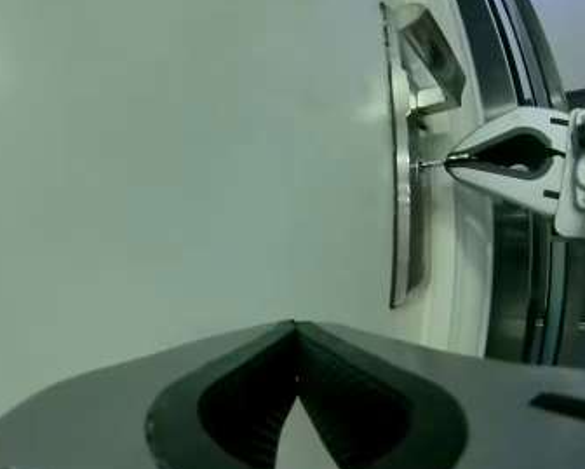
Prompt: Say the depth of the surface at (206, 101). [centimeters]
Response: Approx. 11.3 cm

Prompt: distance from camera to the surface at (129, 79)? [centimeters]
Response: Approx. 8.8 cm

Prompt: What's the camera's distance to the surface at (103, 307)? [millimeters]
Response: Approx. 91 mm

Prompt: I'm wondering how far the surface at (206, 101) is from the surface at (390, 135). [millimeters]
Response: Approx. 184 mm

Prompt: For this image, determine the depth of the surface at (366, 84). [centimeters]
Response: Approx. 20.3 cm

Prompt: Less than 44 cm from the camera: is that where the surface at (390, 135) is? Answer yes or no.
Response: Yes

